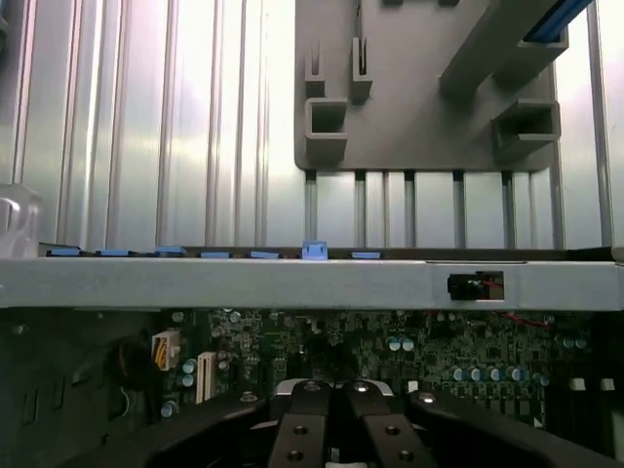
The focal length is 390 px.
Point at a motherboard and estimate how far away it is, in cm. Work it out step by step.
Pixel: (497, 360)
Endpoints: (178, 360), (584, 370)
Apparent size = sqrt((584 - 178)^2 + (370 - 360)^2) = 406 px
Real size: about 28.8 cm
Distance from the camera = focal length * real size / apparent size = 390 * 28.8 / 406 = 27.7 cm
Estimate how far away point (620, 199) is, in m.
0.309
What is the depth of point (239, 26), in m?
0.320
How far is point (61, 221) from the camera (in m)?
0.303
